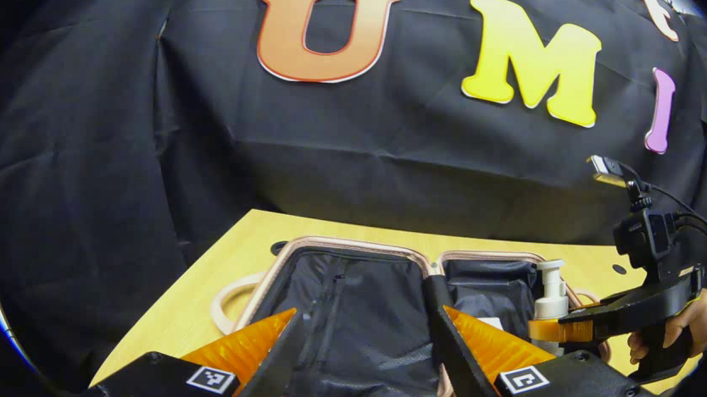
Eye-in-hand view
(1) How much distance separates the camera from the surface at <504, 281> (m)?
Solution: approximately 0.399 meters
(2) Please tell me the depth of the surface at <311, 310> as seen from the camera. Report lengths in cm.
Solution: approximately 27.7 centimeters
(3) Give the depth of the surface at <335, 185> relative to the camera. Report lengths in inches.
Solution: approximately 20.4 inches
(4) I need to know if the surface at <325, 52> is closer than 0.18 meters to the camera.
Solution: nope
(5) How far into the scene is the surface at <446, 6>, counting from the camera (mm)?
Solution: approximately 367 millimeters
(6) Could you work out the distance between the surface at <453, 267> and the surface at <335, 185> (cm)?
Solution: approximately 27.7 centimeters
